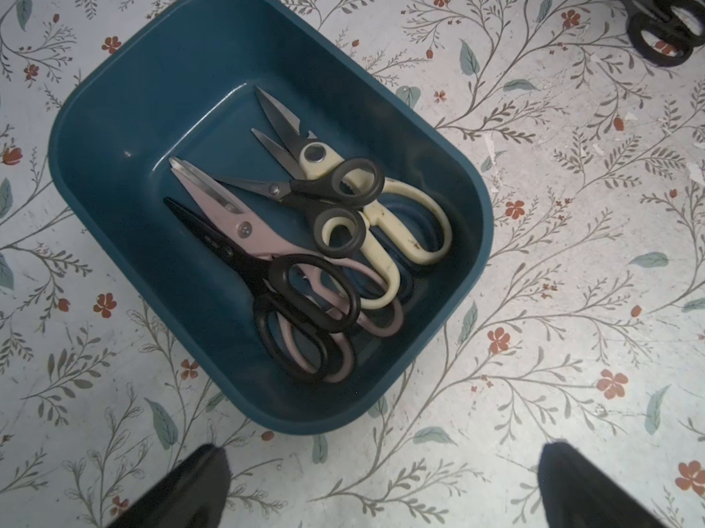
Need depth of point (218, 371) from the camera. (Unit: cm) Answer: Approximately 16.4 cm.
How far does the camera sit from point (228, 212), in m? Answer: Approximately 0.246 m.
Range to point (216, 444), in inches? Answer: Approximately 8.7 in.
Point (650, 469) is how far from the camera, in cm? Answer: Approximately 18.2 cm.
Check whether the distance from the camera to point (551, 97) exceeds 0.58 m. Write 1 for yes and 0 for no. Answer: 0
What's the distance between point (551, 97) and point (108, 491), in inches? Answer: Approximately 15.9 in.
